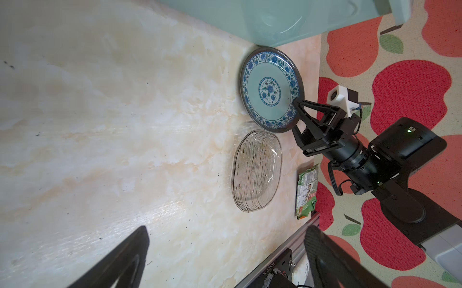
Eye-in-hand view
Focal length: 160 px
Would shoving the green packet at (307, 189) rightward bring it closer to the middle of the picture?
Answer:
no
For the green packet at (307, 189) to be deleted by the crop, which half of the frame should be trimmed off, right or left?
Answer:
right
